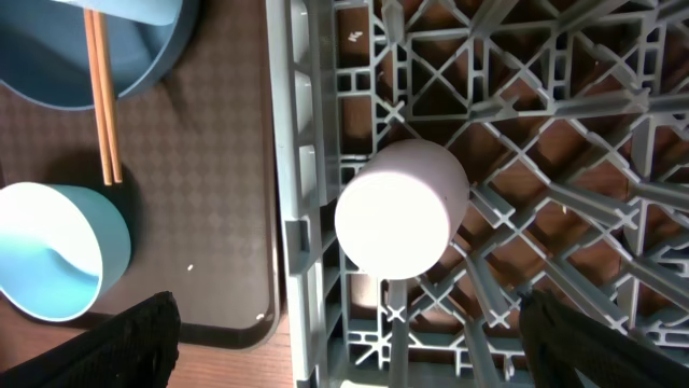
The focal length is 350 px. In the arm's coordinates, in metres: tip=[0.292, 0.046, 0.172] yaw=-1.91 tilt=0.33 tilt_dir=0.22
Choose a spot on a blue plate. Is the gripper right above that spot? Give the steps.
Blue plate: pixel (44, 53)
Spot straight below the gripper: (370, 240)
Error right in the picture ≈ -0.286 m
Error up in the picture ≈ 0.120 m
Picture right, in the arm's axes = (cos(yaw), sin(yaw)) = (cos(-1.91), sin(-1.91)) = (-0.333, -0.943)
Picture up, in the arm's axes = (-sin(yaw), cos(yaw)) = (0.943, -0.333)
Move = error right · picture right + error up · picture up = -0.286 · (-0.333, -0.943) + 0.120 · (0.943, -0.333) = (0.208, 0.230) m
Goal = tip + move = (0.292, 0.046) + (0.208, 0.230) = (0.500, 0.276) m
Length of the move = √(0.208² + 0.230²) = 0.310 m
Lined up (within 0.02 m)? 0.310 ≥ 0.02, so no
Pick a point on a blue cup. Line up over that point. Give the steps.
Blue cup: pixel (66, 243)
Spot straight below the gripper: (370, 240)
Error right in the picture ≈ -0.305 m
Error up in the picture ≈ -0.052 m
Picture right, in the arm's axes = (cos(yaw), sin(yaw)) = (cos(-1.91), sin(-1.91)) = (-0.333, -0.943)
Picture up, in the arm's axes = (-sin(yaw), cos(yaw)) = (0.943, -0.333)
Move = error right · picture right + error up · picture up = -0.305 · (-0.333, -0.943) + (-0.052) · (0.943, -0.333) = (0.053, 0.305) m
Goal = tip + move = (0.292, 0.046) + (0.053, 0.305) = (0.345, 0.351) m
Length of the move = √(0.053² + 0.305²) = 0.310 m
Already lined up (within 0.02 m)? 0.310 ≥ 0.02, so no
